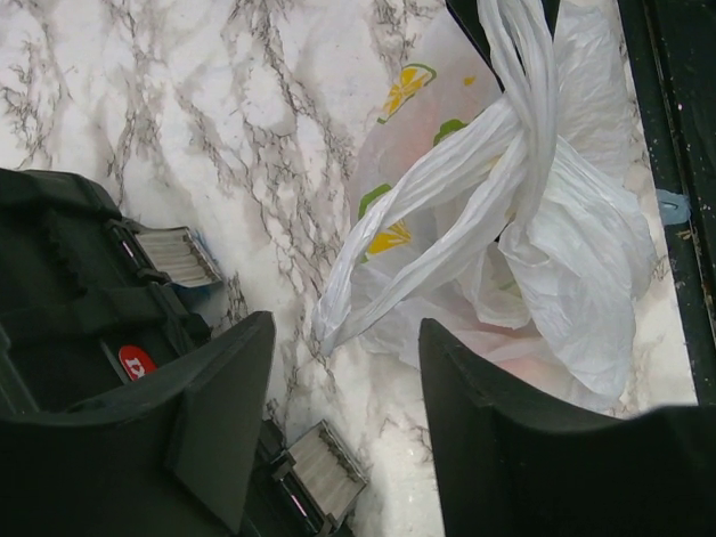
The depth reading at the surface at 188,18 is 464 mm.
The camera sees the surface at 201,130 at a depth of 448 mm.
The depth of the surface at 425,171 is 161 mm.
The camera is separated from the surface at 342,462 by 373 mm.
